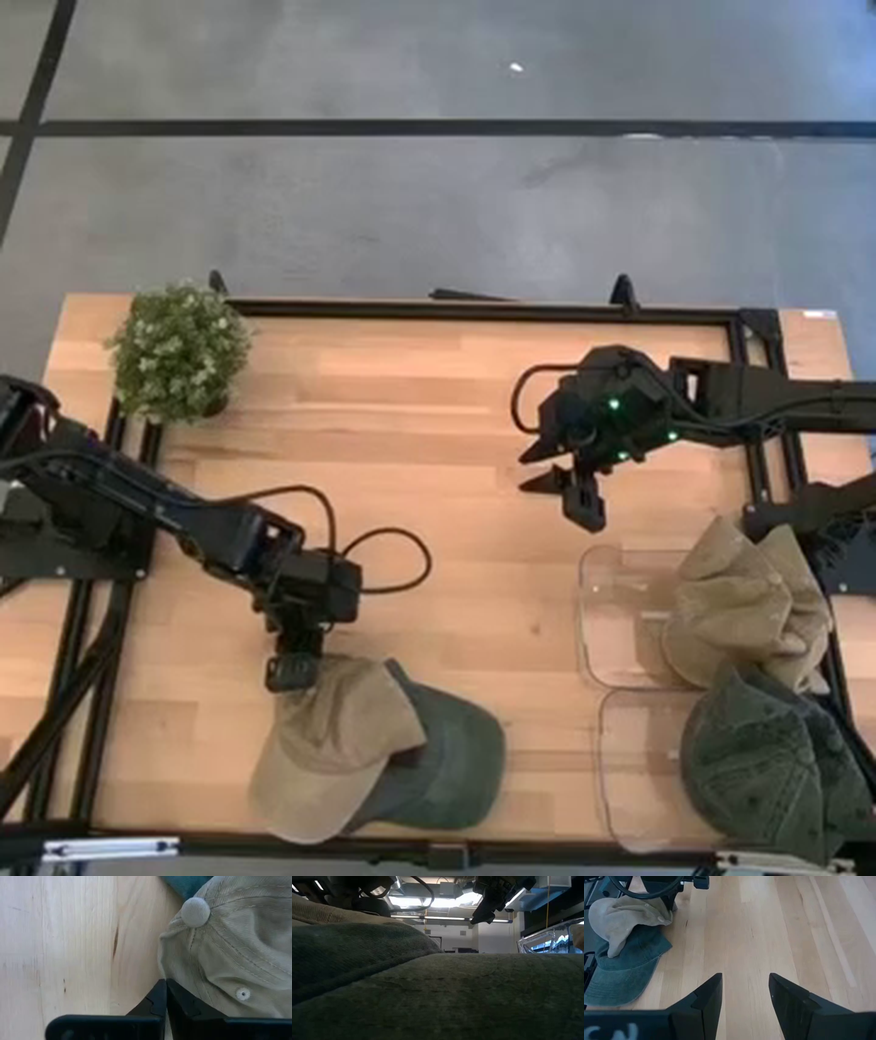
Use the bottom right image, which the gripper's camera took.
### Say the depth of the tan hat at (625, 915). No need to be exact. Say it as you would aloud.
Thirty centimetres.

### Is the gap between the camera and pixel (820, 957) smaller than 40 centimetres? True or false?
True.

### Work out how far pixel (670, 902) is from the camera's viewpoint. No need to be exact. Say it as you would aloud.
Thirty-five centimetres.

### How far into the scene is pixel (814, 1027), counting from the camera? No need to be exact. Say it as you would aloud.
Five centimetres.

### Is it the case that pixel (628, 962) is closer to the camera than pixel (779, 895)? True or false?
True.

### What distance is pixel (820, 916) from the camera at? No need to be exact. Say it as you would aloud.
Thirty-two centimetres.

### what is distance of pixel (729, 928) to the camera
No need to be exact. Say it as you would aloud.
Thirty-five centimetres.

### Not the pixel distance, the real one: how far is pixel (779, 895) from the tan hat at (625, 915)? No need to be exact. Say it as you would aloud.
Thirty-five centimetres.

